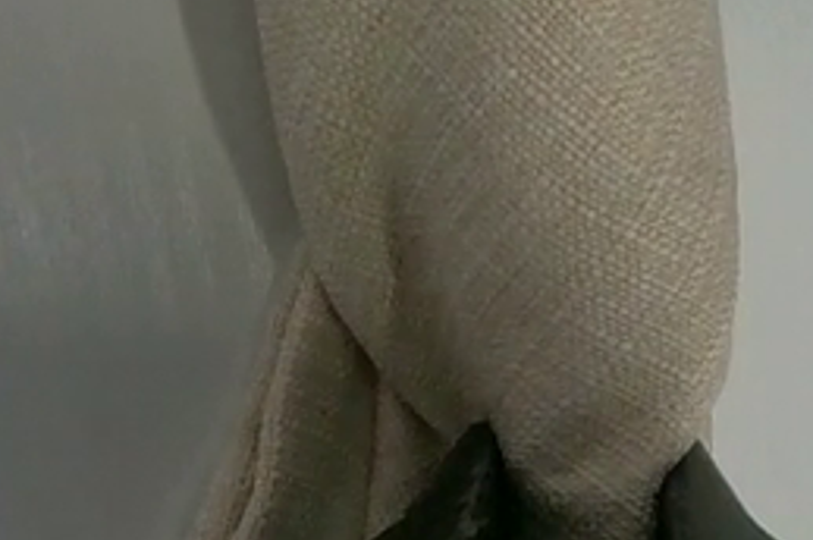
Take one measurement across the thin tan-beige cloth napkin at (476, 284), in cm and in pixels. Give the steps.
Real span ≈ 4.7 cm
Endpoints: (298, 280), (734, 292)
Span in pixels = √((734 − 298)² + (292 − 280)²) = 436 px
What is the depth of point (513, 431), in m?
0.129
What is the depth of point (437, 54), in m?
0.121
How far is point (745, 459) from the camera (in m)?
0.203
